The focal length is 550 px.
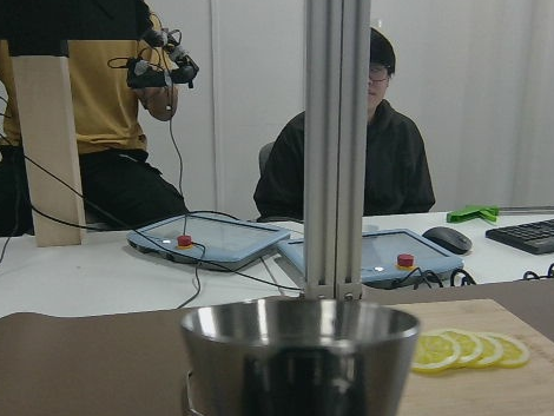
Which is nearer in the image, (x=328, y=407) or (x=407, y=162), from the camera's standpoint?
(x=328, y=407)

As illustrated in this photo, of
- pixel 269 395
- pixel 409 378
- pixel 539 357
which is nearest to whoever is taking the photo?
pixel 269 395

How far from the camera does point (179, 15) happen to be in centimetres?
234.1

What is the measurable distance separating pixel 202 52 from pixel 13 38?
1.40m

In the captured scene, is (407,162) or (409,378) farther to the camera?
(407,162)

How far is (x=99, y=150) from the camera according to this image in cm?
152.9

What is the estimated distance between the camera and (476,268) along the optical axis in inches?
42.00

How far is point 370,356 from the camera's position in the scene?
0.10 meters

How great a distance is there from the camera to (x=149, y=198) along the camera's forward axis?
141.1 centimetres

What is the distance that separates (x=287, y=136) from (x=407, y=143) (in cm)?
37.0

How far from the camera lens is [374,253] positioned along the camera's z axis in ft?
3.44

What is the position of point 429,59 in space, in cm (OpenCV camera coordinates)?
(73.4, -71.6, 270.4)

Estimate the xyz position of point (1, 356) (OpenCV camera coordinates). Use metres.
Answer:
(-0.267, 0.144, 0.515)

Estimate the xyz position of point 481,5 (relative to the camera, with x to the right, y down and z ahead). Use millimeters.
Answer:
(972, -966, 2687)

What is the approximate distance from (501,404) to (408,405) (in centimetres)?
7.3

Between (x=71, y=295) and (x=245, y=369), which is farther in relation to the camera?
(x=71, y=295)

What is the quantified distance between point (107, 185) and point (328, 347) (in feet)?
4.68

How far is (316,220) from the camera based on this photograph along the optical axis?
0.61m

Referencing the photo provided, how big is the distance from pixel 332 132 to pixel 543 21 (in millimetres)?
2339

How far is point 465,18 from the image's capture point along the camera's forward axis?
2689mm

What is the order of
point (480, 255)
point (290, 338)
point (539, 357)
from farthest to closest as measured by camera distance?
1. point (480, 255)
2. point (539, 357)
3. point (290, 338)

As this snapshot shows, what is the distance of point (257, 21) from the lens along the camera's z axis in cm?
243.6

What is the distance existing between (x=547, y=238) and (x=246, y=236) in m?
0.63
